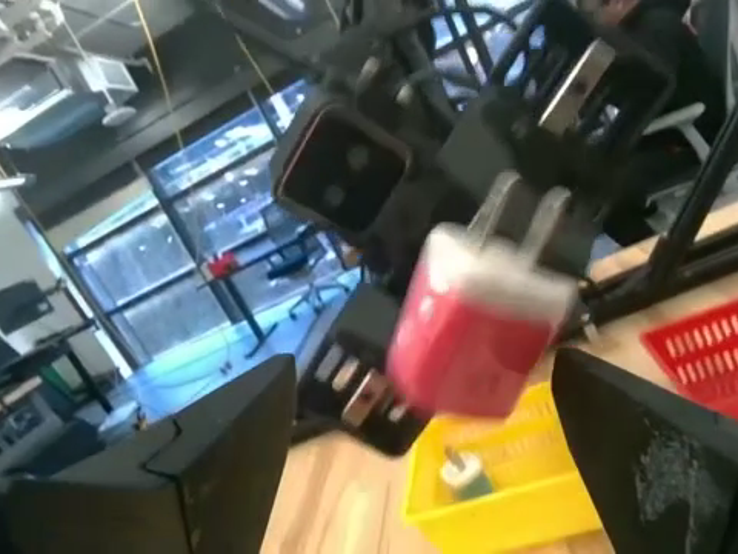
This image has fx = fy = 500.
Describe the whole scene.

A tilted wrist-camera view shows dark gripper fingers in front of a wooden table, with a pink and white plug and black robot hardware in the middle. Yellow and red plastic baskets sit on the table. Behind them is an office-like room with large windows, desks, chairs and a blue floor area.

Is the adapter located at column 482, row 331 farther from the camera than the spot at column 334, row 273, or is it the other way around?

The spot at column 334, row 273

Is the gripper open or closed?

The gripper is open, with a wide gap between its two dark fingers.

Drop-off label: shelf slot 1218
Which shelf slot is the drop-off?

Slot 1218

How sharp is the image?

Blurry, especially up close.

